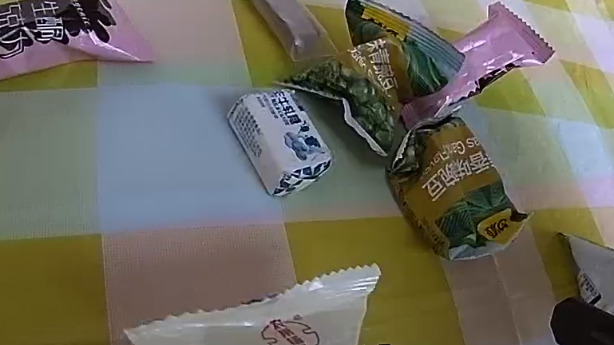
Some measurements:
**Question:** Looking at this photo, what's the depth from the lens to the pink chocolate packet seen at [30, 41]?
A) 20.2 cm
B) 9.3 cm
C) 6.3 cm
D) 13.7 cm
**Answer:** D

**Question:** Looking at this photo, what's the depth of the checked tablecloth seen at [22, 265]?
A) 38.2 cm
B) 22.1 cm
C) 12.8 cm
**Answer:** C

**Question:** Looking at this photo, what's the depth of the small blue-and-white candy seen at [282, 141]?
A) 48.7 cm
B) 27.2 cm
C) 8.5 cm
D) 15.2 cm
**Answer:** D

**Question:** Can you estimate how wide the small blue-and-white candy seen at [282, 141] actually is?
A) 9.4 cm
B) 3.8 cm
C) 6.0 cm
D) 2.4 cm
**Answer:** D

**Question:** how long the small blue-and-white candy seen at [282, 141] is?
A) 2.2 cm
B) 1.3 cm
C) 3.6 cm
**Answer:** C

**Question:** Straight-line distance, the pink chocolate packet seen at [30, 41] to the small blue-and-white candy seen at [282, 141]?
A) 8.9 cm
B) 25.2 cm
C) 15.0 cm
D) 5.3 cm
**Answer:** A

